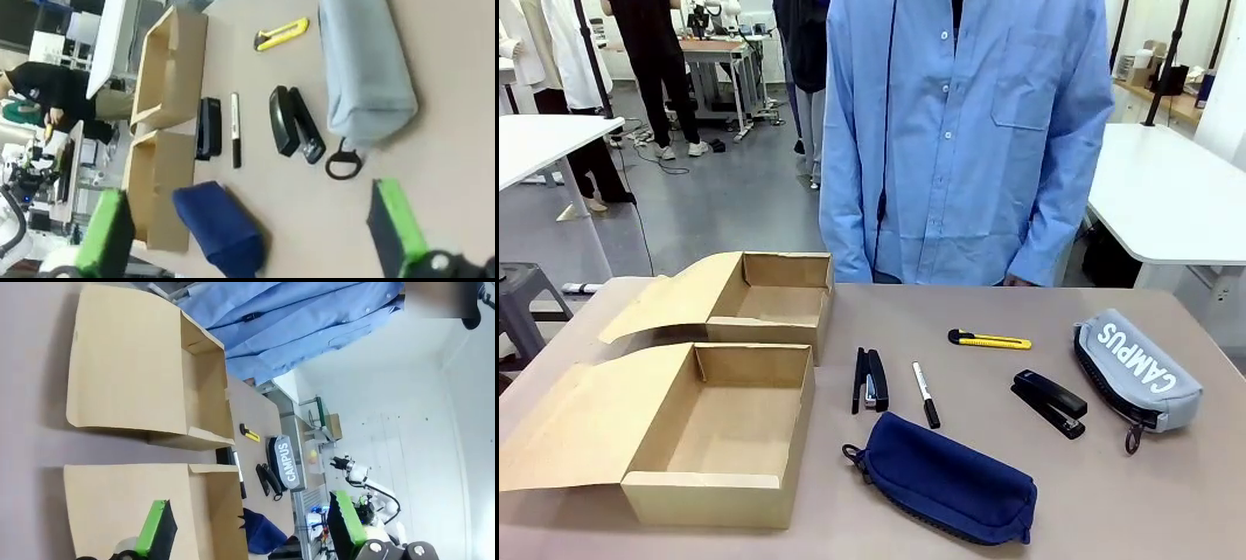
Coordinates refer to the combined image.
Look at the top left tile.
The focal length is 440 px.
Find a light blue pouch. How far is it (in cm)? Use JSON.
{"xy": [362, 51], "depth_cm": 41.5}
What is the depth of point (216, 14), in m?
0.952
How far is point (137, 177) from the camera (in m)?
1.004
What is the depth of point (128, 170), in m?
1.016
